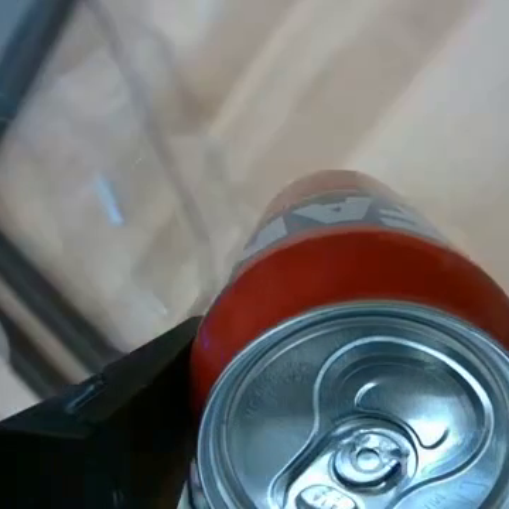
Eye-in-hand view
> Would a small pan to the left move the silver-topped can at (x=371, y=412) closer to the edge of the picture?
Yes.
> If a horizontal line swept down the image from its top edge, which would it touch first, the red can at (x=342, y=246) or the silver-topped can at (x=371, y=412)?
The red can.
